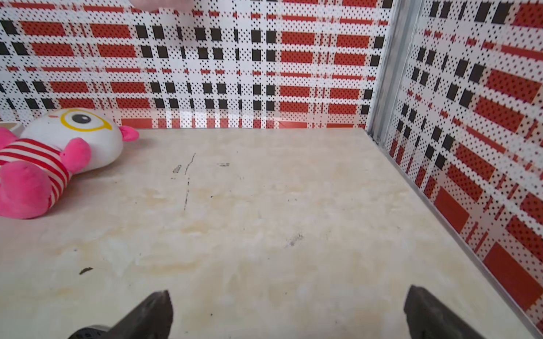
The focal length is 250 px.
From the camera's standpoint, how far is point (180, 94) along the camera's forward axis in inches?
22.30

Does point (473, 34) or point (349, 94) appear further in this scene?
point (349, 94)

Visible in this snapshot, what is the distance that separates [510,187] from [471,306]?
0.154 m

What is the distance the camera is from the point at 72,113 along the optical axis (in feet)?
1.246

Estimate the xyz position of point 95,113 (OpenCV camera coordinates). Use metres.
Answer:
(-0.273, -0.081, 0.402)

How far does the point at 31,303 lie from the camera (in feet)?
0.795

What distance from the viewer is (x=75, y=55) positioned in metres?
0.515

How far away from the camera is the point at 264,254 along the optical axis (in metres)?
0.284

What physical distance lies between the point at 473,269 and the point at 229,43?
53.1 cm

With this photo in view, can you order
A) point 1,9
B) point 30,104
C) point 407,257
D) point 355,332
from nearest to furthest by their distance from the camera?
point 355,332 < point 407,257 < point 1,9 < point 30,104

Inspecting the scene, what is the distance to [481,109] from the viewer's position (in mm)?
324

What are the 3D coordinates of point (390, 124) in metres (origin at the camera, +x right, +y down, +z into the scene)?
(0.280, -0.098, 0.559)

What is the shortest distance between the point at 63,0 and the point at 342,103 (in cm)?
56.7

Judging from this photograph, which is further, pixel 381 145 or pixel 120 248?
pixel 381 145

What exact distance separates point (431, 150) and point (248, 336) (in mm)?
412

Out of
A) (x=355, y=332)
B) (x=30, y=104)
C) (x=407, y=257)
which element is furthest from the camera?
(x=30, y=104)

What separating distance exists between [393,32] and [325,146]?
0.825 ft

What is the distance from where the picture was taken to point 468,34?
0.342 metres

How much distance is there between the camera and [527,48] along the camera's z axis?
26.4cm

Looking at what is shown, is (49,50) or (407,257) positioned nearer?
(407,257)

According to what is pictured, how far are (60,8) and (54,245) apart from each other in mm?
415

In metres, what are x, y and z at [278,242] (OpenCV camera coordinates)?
(0.010, 0.083, 0.299)

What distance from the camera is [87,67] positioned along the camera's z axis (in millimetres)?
528
